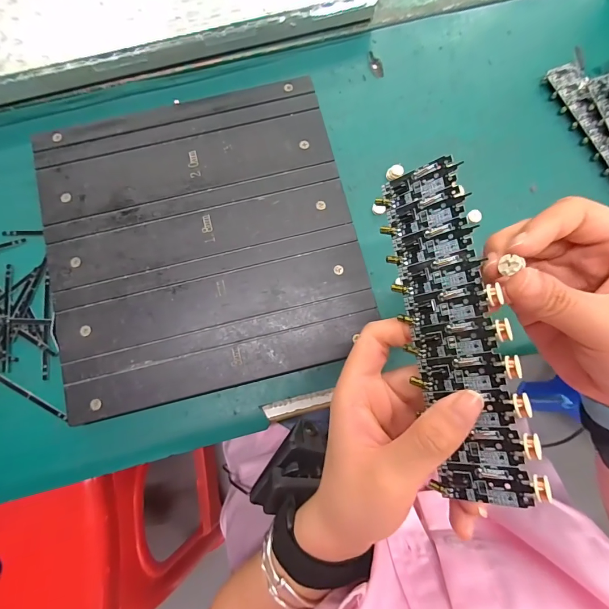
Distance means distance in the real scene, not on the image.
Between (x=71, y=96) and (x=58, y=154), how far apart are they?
0.218 feet

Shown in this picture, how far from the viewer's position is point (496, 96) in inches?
11.78

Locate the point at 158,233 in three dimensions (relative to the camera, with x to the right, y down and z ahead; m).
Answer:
(-0.110, -0.053, 0.258)

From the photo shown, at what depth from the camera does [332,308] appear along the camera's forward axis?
25.3cm

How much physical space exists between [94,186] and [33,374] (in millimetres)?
148

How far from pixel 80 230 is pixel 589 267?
323mm

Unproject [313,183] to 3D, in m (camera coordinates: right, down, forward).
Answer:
(0.007, -0.095, 0.269)

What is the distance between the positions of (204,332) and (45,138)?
0.674 ft

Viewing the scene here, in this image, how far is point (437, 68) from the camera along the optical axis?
0.301m

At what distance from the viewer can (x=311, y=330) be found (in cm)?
24.9

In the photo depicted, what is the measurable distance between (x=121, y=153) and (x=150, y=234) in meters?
0.072

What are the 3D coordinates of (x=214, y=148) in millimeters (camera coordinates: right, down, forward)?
(-71, -123, 270)

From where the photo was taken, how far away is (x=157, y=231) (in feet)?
0.848

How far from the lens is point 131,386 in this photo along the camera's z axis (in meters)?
0.241

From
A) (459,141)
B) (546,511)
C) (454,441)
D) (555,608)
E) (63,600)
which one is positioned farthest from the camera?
(63,600)

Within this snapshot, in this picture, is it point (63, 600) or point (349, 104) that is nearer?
point (349, 104)

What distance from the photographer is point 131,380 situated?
0.792ft

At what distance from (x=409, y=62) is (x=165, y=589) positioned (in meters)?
0.792

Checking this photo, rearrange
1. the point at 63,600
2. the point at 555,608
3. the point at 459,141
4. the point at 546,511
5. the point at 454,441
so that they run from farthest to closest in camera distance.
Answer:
the point at 63,600, the point at 459,141, the point at 546,511, the point at 555,608, the point at 454,441

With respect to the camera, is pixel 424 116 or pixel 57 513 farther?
pixel 57 513

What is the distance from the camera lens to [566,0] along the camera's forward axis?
31.3 centimetres

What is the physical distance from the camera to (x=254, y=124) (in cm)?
27.4

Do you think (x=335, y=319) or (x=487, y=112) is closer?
(x=335, y=319)
